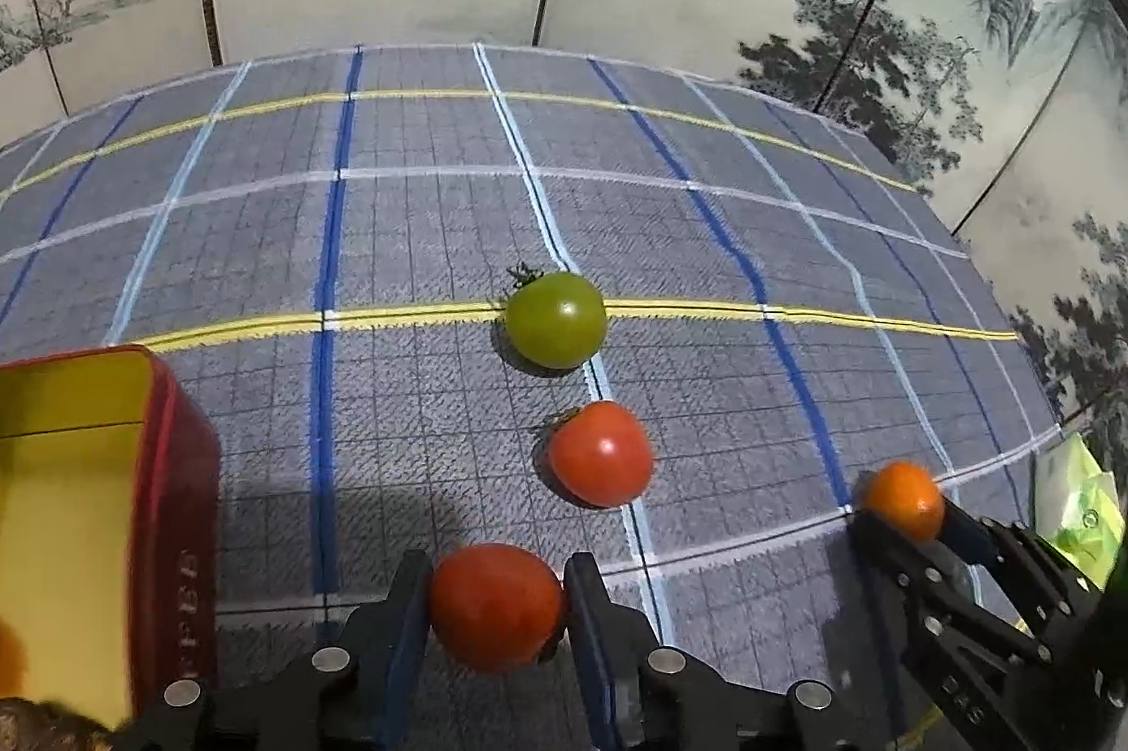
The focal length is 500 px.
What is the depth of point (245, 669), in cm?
12.7
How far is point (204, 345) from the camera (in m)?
0.176
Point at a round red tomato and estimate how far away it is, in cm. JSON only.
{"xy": [496, 606], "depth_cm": 9.8}
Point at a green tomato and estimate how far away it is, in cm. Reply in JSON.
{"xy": [558, 319], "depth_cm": 16.5}
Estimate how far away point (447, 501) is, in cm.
16.1
